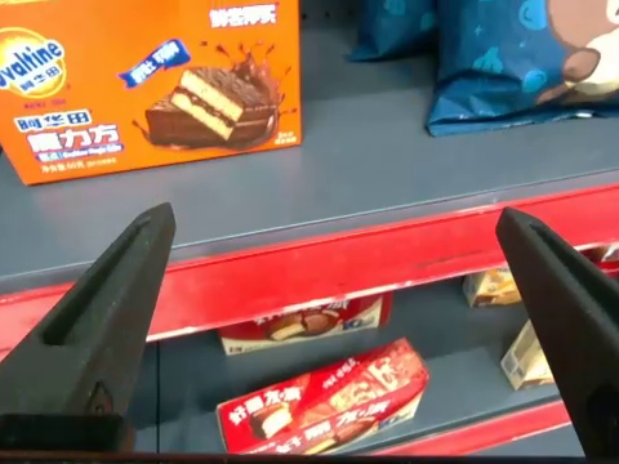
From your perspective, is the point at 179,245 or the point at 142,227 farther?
the point at 179,245

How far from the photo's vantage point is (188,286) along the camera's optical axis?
22.6 cm

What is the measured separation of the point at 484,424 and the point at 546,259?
58.0 cm

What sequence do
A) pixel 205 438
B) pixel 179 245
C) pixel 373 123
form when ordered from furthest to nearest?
pixel 205 438 > pixel 373 123 > pixel 179 245

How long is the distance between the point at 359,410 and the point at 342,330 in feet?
0.59

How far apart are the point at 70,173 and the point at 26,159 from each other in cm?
2.4

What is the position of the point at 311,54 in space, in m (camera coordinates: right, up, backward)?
(0.002, 0.174, -0.411)

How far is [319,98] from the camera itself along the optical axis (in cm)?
34.5

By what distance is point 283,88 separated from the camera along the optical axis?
0.26m

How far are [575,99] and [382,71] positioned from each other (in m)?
0.16

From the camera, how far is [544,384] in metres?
0.61

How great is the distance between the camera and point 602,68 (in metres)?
0.28

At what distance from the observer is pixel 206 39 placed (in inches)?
9.19

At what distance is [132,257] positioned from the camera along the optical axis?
0.10 m

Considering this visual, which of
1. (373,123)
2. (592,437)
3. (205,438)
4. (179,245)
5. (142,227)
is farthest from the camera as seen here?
(205,438)

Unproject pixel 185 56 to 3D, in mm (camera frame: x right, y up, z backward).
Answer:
(-70, 100, -236)

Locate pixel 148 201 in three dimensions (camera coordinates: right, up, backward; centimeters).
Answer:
(-9.7, 1.8, -25.2)

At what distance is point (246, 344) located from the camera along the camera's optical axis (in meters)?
0.65

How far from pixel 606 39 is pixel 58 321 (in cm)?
34.3

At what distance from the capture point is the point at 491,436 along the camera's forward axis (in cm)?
59.6

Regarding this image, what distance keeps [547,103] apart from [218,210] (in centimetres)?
24.1

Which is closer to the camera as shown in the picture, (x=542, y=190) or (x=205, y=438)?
(x=542, y=190)

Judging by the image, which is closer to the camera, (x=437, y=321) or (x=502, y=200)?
(x=502, y=200)
